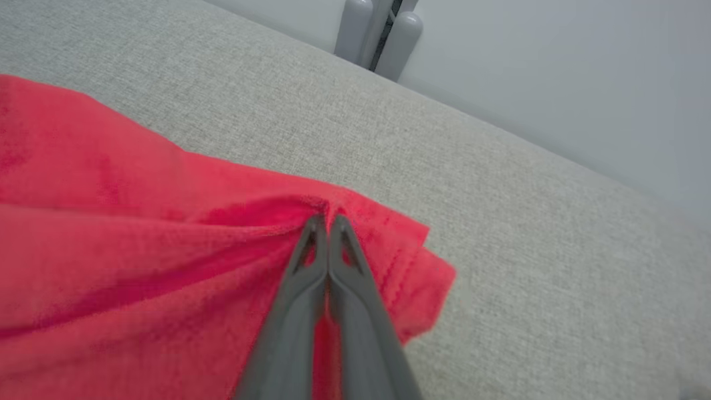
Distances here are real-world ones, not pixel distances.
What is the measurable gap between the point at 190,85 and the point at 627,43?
45.0 cm

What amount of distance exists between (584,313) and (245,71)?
0.728ft

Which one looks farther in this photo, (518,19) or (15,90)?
(518,19)

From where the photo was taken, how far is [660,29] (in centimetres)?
34.9

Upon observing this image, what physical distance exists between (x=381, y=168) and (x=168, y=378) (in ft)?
0.430

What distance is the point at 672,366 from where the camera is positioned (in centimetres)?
16.6

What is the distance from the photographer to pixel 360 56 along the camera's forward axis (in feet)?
1.589

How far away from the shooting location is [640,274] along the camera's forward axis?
19.0 centimetres

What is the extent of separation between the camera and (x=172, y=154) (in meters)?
0.140

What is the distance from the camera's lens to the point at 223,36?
0.200 meters

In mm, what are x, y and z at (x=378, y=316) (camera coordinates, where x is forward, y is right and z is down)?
(70, 5, 25)

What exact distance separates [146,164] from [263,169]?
48mm

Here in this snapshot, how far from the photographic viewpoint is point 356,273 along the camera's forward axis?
0.268 ft

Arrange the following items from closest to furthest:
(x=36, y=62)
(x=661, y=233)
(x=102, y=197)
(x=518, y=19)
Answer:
(x=102, y=197) → (x=36, y=62) → (x=661, y=233) → (x=518, y=19)

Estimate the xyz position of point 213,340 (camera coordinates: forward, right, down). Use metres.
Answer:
(0.110, -0.051, 0.050)

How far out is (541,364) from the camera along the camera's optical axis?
14.7 cm

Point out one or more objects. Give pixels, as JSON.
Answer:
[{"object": "garment", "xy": [70, 235]}]

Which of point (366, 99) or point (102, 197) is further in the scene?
point (366, 99)
